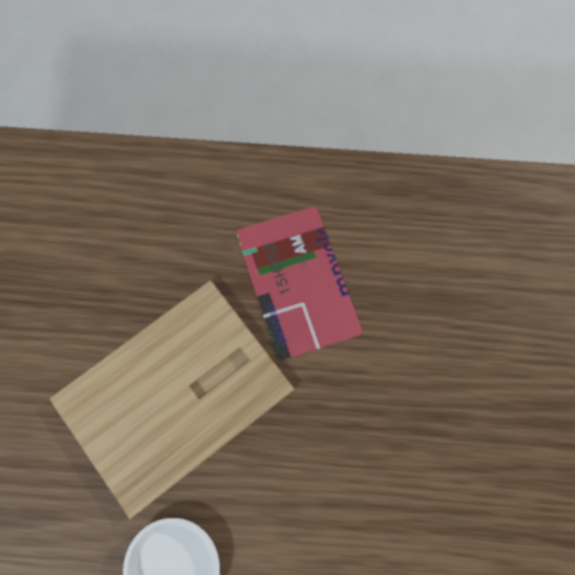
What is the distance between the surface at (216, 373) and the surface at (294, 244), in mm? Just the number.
93

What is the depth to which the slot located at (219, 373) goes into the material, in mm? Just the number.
6

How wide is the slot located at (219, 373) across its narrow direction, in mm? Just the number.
10

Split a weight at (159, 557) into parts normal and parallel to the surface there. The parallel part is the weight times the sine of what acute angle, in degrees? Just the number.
0

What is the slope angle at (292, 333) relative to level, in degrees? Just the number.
0

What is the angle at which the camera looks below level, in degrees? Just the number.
77

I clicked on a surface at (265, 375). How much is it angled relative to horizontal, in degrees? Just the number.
0

